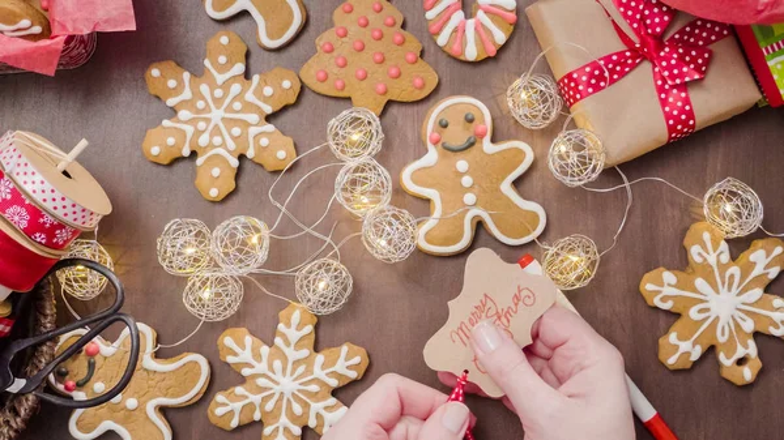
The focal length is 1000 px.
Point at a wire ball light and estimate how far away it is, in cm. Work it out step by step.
Pixel: (82, 274)
Endpoints: (76, 298), (94, 240)
Apparent span = √((94 − 76)² + (298 − 240)²) = 61 px
Actual span ≈ 3.9 cm
Distance = focal length × actual span / apparent span = 1000 × 3.9 / 61 = 63.9 cm
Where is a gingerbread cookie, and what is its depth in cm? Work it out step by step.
Pixel: (221, 115)
Endpoints: (144, 152), (298, 78)
Apparent span = √((298 − 144)² + (152 − 78)²) = 171 px
Actual span ≈ 11.1 cm
Distance = focal length × actual span / apparent span = 1000 × 11.1 / 171 = 64.9 cm
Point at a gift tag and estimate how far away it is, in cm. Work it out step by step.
Pixel: (491, 304)
Endpoints: (442, 370), (523, 270)
Apparent span = √((523 − 442)² + (370 − 270)²) = 129 px
Actual span ≈ 7.8 cm
Distance = focal length × actual span / apparent span = 1000 × 7.8 / 129 = 60.5 cm
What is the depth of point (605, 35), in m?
0.63
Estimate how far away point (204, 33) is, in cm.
66.0
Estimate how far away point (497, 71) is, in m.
0.65
